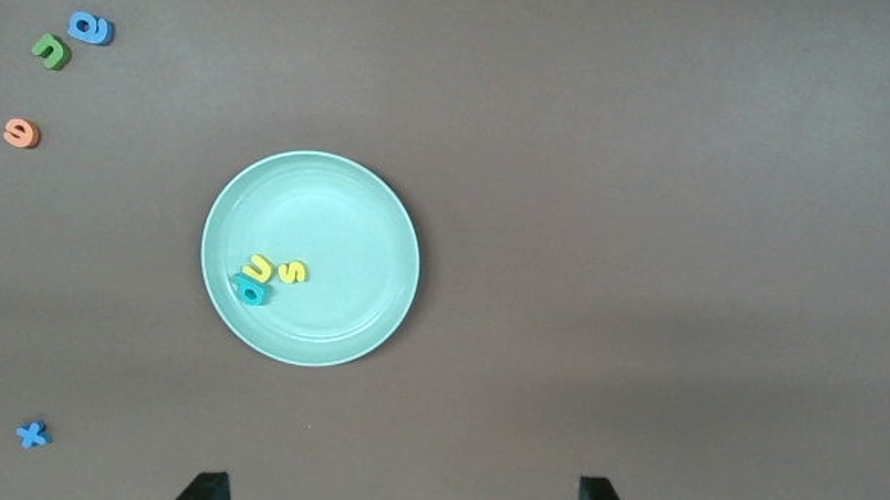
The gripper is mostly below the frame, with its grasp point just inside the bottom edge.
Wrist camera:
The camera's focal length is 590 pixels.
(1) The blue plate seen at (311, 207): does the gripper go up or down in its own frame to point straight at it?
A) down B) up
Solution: B
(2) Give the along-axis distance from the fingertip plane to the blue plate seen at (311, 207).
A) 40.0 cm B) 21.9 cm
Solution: A
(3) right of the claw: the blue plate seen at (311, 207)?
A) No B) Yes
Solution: A
